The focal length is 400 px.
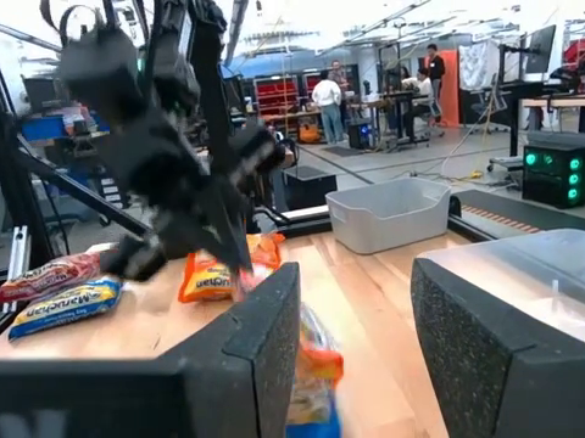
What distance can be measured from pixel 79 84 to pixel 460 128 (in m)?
6.23

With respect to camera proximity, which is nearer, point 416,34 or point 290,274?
point 290,274

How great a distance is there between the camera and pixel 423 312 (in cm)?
9.4

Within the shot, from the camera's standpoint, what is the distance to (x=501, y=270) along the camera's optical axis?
52.1cm

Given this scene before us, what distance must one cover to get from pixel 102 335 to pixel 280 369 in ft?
1.67

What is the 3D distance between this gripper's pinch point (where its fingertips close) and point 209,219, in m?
0.24

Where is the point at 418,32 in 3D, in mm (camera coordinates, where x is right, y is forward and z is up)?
(1793, 5486, 2651)

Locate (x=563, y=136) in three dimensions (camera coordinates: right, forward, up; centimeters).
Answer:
(227.6, 317.4, 69.0)

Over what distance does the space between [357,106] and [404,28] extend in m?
1.25

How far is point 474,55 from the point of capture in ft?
17.21

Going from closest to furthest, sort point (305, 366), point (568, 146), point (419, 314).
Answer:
point (419, 314) → point (305, 366) → point (568, 146)

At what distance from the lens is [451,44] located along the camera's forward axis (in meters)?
5.54

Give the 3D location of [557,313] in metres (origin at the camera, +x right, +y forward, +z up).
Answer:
(0.286, 0.409, -0.102)

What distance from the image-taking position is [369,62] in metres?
5.64

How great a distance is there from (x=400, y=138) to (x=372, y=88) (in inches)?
34.64

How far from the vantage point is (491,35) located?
514.5cm

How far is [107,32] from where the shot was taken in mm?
331

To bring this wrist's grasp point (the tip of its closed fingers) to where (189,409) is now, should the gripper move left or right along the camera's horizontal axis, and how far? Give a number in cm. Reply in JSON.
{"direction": "left", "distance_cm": 2.6}

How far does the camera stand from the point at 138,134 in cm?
29.9

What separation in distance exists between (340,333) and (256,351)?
397 mm

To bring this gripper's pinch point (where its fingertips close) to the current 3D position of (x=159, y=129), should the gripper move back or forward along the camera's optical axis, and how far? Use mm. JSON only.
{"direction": "forward", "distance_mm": 193}

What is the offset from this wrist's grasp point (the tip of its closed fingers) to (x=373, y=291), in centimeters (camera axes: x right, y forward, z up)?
(9.2, 41.1, -7.8)

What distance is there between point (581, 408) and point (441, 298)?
0.125 feet

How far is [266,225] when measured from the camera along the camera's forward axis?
0.79 metres

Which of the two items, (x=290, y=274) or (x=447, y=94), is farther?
(x=447, y=94)

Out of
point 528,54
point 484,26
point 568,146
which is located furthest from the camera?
point 484,26
